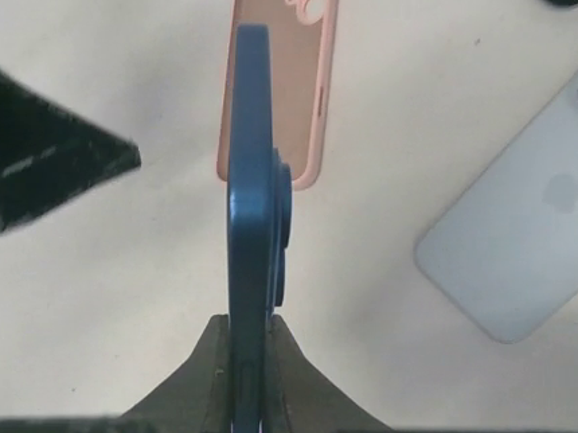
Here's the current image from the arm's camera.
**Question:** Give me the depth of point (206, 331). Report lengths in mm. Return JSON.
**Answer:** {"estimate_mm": 126}

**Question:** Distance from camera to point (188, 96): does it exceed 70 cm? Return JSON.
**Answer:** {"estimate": false}

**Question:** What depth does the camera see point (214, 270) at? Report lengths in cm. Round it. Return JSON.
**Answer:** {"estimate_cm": 36}

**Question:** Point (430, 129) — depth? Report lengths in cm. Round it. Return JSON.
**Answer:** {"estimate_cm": 30}

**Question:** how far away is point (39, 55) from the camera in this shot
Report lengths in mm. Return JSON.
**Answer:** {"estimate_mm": 500}

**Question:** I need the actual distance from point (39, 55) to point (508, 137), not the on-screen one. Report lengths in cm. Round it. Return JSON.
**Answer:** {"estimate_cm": 43}

